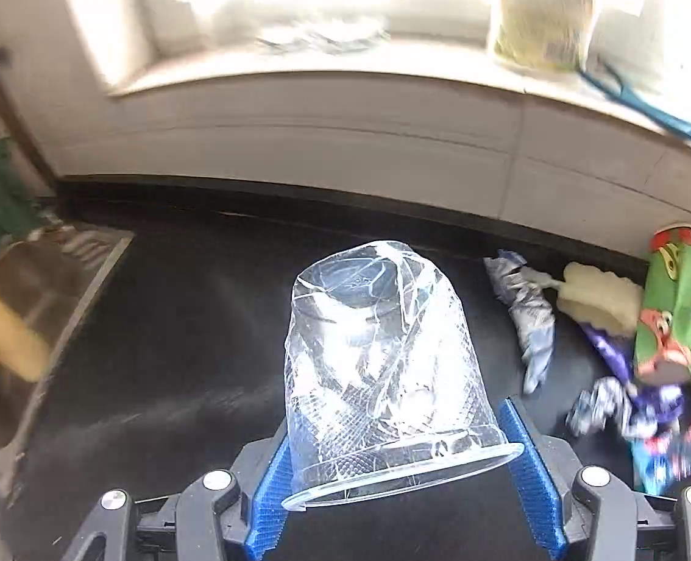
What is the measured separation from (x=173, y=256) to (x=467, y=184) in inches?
13.07

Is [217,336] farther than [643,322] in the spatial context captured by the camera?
Yes

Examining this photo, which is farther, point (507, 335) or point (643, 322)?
point (507, 335)

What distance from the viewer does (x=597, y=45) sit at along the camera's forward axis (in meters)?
0.21

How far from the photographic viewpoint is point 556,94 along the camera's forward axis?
0.681ft

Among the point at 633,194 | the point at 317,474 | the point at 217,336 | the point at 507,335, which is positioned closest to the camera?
the point at 317,474

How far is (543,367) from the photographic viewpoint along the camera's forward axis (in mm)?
264

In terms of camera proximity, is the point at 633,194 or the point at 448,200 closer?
the point at 633,194

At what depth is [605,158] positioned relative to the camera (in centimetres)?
21.9

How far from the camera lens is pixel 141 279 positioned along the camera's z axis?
402 millimetres

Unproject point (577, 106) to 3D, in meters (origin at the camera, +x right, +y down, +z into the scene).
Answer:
(0.154, -0.126, 0.202)

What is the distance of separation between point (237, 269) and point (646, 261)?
1.346 feet

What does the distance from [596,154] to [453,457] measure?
255 mm

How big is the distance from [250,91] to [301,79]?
55mm

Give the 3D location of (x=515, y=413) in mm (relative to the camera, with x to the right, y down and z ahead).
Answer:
(50, 40, 98)

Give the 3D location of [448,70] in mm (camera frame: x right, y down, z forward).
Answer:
(71, -160, 243)

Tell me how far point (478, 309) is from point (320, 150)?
0.20 m

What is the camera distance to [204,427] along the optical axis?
0.947 feet

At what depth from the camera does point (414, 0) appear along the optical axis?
0.842 ft

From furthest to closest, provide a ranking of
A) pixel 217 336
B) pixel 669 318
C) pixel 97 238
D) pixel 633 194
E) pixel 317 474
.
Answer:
1. pixel 97 238
2. pixel 217 336
3. pixel 633 194
4. pixel 669 318
5. pixel 317 474

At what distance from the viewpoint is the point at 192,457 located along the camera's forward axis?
0.27 metres

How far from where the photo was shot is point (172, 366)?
1.076 feet

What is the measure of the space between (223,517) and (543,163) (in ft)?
0.96
